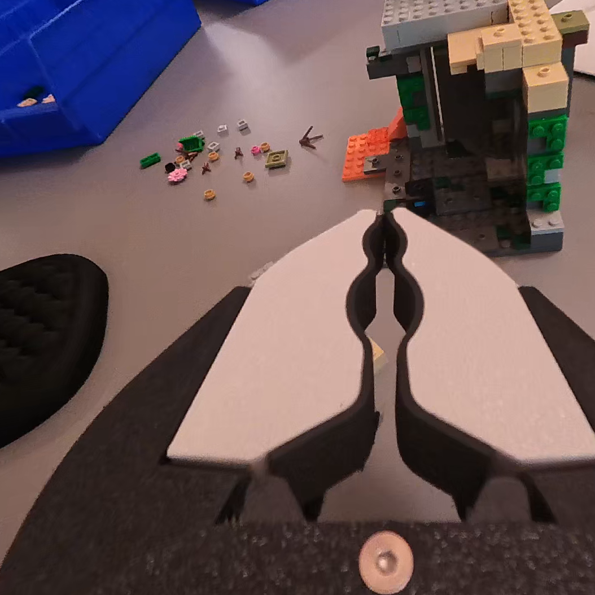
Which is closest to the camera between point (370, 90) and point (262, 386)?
point (262, 386)
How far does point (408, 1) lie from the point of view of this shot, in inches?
8.8 inches
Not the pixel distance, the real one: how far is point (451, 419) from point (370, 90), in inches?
14.2 inches
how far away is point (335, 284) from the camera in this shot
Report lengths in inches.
3.8 inches
